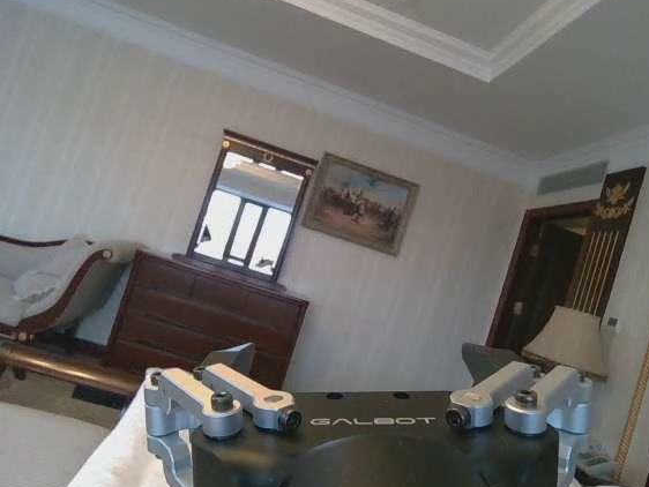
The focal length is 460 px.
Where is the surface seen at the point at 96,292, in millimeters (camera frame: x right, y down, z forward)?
(-1452, 313, 2911)

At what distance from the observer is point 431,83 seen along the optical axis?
117.13 inches

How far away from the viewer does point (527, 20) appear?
2.249 metres

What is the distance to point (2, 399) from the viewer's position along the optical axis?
2.364 m

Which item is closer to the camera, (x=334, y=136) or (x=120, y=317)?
(x=120, y=317)

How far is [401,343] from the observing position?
361.9 cm

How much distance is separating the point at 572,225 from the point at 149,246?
313.1 cm

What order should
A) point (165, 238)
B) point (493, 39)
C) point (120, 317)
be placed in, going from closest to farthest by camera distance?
point (493, 39) → point (120, 317) → point (165, 238)

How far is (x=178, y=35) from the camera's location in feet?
11.078

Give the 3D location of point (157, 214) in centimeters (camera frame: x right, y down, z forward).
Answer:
(-122.8, -21.7, 337.3)

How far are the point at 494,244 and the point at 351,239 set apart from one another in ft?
3.971

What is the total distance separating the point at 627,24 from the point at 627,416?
1814 mm

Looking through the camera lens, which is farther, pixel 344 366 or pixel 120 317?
pixel 344 366

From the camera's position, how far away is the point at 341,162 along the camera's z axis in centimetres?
355.3

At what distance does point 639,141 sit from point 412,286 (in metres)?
1.805

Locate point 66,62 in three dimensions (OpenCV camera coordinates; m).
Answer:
(-1.852, -1.299, 3.292)

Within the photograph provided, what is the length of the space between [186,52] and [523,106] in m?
2.425

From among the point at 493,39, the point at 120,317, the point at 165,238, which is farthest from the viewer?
the point at 165,238

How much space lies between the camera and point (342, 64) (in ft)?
10.151

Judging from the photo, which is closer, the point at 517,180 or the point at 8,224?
the point at 8,224

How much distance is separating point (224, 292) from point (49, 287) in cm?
101.8

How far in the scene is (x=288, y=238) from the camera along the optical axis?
3465 millimetres

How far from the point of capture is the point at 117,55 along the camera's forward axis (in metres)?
3.339
